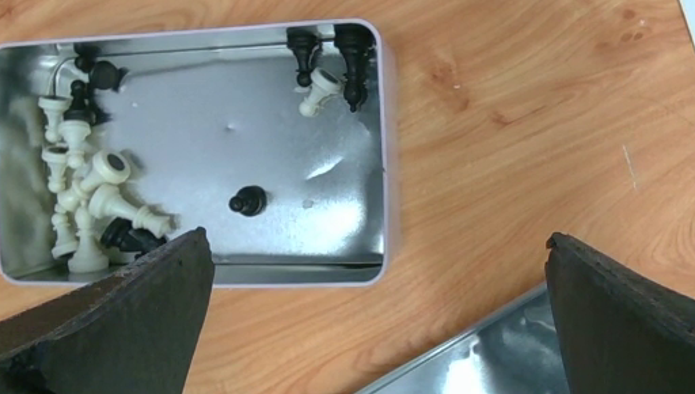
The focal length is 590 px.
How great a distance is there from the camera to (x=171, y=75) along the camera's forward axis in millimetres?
318

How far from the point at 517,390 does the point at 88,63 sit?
28.1cm

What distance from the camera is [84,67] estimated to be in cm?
31.9

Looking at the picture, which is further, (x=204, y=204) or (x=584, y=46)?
(x=204, y=204)

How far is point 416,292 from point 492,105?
0.334 ft

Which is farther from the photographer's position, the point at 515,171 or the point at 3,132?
the point at 3,132

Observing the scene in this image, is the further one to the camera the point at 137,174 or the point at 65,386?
the point at 137,174

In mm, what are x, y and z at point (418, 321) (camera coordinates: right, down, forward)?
(37, 63, 301)

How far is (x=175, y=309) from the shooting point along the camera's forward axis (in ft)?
0.413

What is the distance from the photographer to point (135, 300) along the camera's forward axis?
0.105 m

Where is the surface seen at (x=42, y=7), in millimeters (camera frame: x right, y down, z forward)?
(-169, -106, 331)

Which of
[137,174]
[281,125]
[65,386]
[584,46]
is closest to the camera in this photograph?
[65,386]

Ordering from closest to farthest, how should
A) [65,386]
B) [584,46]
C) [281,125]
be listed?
1. [65,386]
2. [584,46]
3. [281,125]

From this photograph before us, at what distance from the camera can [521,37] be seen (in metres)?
0.279

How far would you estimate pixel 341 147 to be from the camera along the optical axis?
302 millimetres

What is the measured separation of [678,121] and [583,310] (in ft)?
0.625

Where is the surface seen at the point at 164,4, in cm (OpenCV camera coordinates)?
(-9.7, -10.3, 31.7)

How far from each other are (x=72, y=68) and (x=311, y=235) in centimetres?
15.8

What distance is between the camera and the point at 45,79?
325 mm

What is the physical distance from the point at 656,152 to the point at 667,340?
213 millimetres

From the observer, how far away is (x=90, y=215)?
0.315 m

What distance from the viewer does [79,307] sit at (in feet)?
0.317

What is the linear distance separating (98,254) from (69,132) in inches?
2.59
